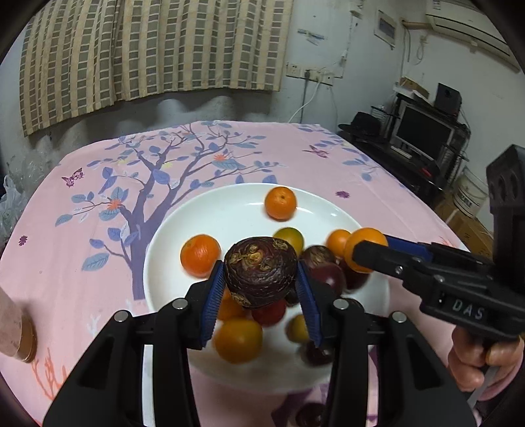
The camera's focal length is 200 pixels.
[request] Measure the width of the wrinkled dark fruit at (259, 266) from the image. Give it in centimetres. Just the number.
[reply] 4.0
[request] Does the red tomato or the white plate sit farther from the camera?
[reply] white plate
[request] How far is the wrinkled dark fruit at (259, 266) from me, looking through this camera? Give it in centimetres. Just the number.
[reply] 10.7
